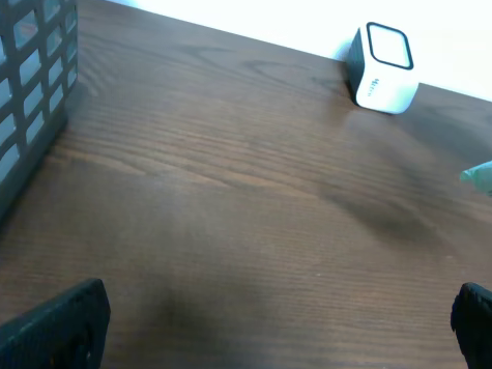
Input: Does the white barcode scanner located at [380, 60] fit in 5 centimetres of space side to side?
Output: no
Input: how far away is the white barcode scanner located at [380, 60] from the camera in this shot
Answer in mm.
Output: Its depth is about 462 millimetres.
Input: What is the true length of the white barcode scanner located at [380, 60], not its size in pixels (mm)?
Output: Roughly 137 millimetres.
